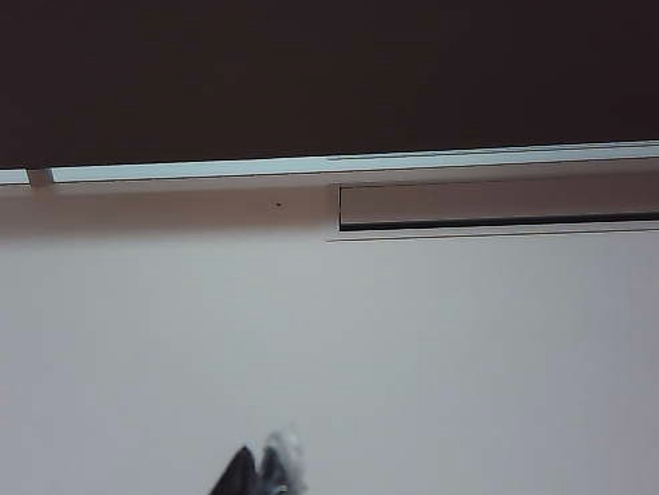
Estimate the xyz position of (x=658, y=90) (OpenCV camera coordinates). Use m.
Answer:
(0.310, -0.148, 0.577)

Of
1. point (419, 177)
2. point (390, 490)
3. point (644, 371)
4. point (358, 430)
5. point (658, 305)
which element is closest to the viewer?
point (390, 490)

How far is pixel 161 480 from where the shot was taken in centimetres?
29.8

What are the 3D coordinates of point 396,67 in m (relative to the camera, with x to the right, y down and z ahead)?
(0.063, -0.170, 0.568)

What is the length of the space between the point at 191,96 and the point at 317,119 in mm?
124

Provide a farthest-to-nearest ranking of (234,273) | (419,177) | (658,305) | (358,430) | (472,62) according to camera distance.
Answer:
1. (419,177)
2. (472,62)
3. (234,273)
4. (658,305)
5. (358,430)

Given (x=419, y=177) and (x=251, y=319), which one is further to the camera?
(x=419, y=177)

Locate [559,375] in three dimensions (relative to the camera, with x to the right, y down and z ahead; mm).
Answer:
(130, 72, 351)

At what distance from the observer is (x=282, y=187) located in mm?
605

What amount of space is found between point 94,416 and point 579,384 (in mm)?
268

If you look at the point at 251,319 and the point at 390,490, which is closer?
the point at 390,490

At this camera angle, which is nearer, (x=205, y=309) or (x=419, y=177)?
(x=205, y=309)

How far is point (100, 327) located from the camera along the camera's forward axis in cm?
41.2

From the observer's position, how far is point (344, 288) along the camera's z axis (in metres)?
0.439

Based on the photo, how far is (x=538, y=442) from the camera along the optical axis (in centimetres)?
31.0

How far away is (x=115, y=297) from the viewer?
44.2cm

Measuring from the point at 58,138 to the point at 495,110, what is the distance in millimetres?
434

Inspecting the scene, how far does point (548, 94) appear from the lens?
1.902ft

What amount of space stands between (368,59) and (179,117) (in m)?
0.192

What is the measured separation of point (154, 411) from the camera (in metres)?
0.339

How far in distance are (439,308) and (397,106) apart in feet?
0.818

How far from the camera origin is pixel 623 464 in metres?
0.295

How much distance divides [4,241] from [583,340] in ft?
1.540
